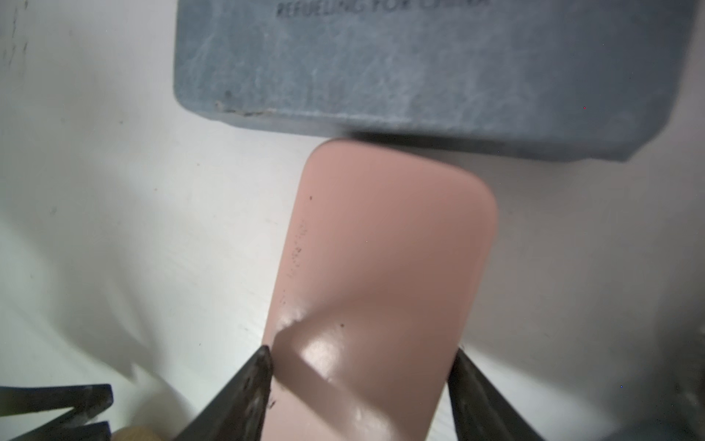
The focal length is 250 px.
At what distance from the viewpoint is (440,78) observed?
7.0cm

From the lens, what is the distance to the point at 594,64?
0.198ft

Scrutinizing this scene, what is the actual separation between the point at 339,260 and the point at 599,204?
0.097 meters

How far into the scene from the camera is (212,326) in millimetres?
140

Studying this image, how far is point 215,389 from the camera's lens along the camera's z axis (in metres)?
0.143

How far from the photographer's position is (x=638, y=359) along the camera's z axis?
9.0cm

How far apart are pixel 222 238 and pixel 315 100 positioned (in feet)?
0.293

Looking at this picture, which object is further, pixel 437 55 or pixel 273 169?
pixel 273 169

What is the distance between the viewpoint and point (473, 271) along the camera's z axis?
7.3 cm

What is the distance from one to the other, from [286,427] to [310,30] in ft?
0.428

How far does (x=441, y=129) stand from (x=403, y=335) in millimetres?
60

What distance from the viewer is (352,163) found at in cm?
8.2

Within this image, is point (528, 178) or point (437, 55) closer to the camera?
point (437, 55)

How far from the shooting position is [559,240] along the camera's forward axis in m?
0.095

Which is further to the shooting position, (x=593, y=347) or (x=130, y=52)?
(x=130, y=52)

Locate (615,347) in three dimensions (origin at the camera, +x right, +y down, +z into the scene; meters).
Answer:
(0.098, 0.045, 0.092)

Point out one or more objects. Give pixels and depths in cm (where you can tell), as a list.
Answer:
- pink glasses case (389, 236)
- marbled blue-grey case (419, 69): 7.1 cm

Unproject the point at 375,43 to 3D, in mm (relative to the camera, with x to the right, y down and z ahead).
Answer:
(7, -49, 74)
